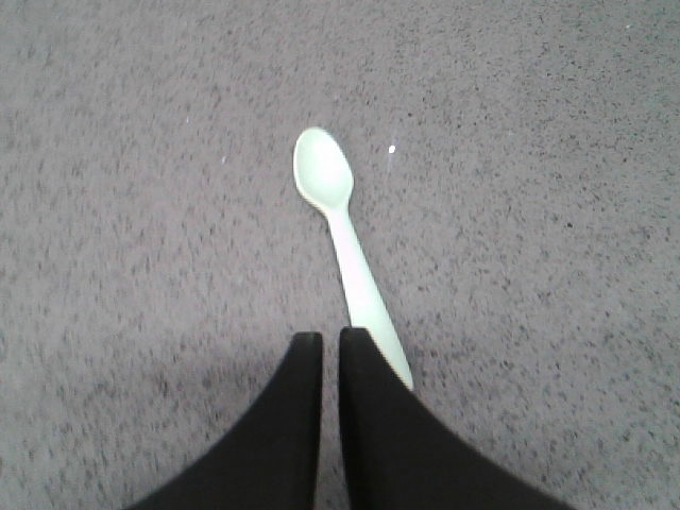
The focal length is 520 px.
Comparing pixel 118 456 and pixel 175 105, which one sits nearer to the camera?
pixel 118 456

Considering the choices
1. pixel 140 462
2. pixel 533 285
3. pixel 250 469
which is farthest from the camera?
pixel 533 285

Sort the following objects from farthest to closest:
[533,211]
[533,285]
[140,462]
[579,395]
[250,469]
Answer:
[533,211]
[533,285]
[579,395]
[140,462]
[250,469]

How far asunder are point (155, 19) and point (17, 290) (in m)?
0.215

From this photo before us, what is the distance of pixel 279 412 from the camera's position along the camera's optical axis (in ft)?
0.287

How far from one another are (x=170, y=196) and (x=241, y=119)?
0.070 metres

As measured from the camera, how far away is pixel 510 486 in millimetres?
65

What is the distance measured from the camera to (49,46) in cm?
36.3

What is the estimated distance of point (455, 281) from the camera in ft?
0.950

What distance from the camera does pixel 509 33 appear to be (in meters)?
0.393

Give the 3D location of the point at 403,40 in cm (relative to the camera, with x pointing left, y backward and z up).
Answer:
(-5.5, -38.3, 13.9)

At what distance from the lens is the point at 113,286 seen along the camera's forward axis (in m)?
0.278

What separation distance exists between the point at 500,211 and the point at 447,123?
7.1 centimetres

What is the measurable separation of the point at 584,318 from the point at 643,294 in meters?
0.039

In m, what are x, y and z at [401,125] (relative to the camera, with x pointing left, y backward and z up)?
(-0.048, -0.343, 0.069)

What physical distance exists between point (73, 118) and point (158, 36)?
87 millimetres

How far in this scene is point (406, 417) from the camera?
0.082m

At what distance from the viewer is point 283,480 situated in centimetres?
7.5

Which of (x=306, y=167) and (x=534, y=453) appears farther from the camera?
(x=306, y=167)

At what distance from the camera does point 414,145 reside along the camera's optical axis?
0.336m

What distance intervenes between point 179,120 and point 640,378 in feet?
0.977

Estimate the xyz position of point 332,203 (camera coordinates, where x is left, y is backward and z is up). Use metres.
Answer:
(-0.002, -0.298, 0.016)

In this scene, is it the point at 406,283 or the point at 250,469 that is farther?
the point at 406,283
